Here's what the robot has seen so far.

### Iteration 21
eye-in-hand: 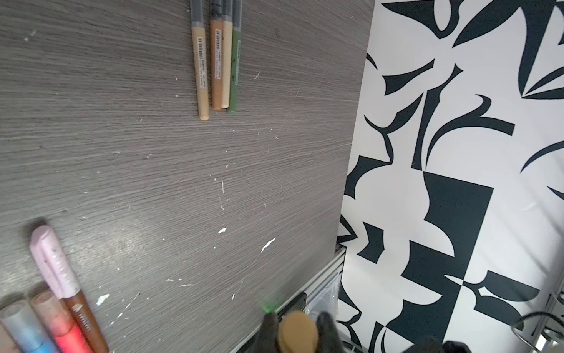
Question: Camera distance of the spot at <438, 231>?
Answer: About 57.8 cm

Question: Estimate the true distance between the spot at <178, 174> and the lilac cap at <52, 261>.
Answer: About 11.7 cm

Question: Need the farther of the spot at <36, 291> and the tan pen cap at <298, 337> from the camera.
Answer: The spot at <36, 291>


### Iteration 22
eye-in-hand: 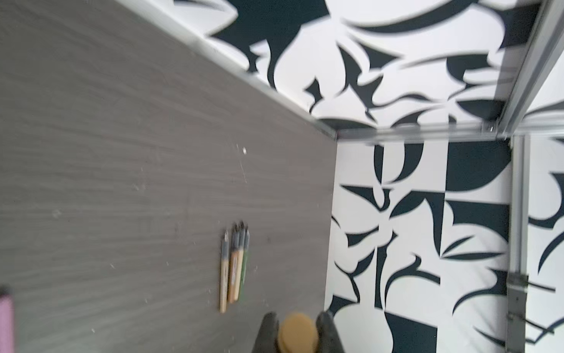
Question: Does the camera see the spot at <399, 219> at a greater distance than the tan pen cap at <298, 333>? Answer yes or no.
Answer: Yes

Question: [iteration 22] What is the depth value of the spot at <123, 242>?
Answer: About 30.8 cm


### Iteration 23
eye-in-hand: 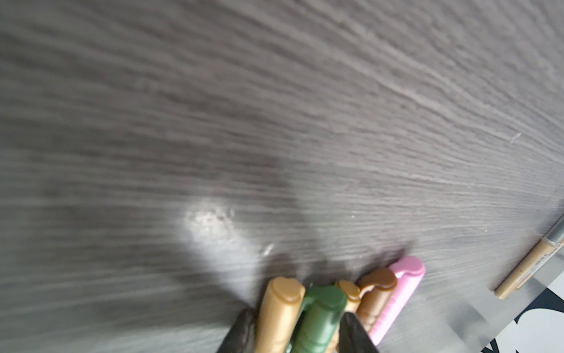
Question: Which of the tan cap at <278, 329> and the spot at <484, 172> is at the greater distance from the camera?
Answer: The spot at <484, 172>

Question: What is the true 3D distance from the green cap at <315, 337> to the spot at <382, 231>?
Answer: About 4.8 cm

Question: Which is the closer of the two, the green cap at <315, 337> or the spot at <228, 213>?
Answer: The spot at <228, 213>

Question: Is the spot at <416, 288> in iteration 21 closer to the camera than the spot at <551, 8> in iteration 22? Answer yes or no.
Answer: No

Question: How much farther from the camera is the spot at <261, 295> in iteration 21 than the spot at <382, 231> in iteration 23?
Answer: 34.9 cm

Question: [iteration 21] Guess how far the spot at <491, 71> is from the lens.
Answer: About 48.0 cm

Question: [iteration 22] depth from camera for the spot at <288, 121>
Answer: About 57.8 cm

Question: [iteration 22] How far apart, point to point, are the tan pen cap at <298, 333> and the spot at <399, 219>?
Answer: About 72.8 cm

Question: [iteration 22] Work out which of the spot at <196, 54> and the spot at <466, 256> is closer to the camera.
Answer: The spot at <196, 54>

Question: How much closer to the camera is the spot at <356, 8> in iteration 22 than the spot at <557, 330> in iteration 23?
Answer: 22.8 cm

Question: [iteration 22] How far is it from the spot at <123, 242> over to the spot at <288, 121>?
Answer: About 38.5 cm

